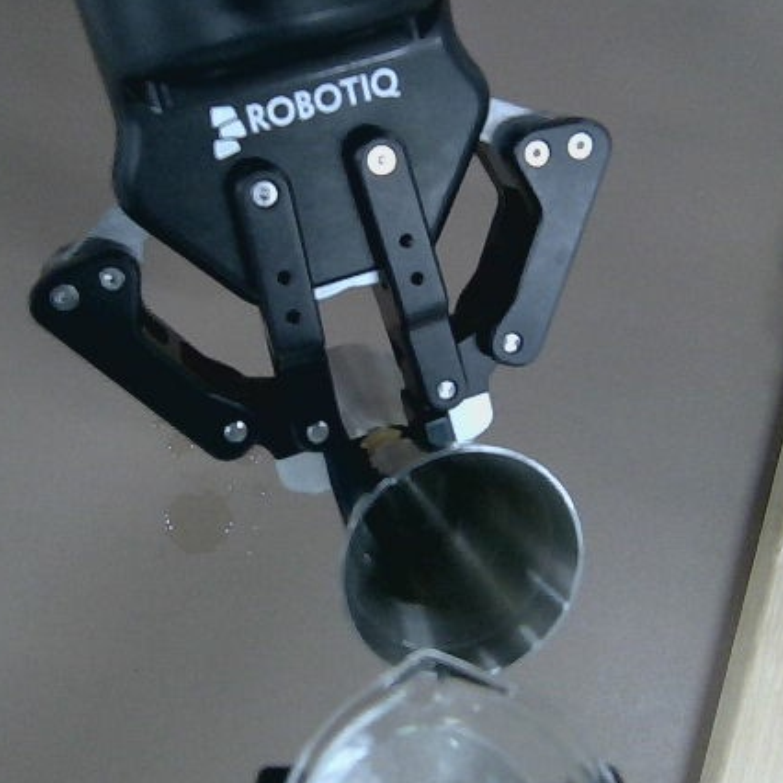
Depth to the jigger near (464,552), please.
1: 7.3 inches 2: 2.6 inches 3: 1.5 inches 4: 4.4 inches
Answer: 1: 7.3 inches
Is the jigger near (464,552) small enough across to fit a 3 inches opening?
1: Yes 2: No
Answer: 1: Yes
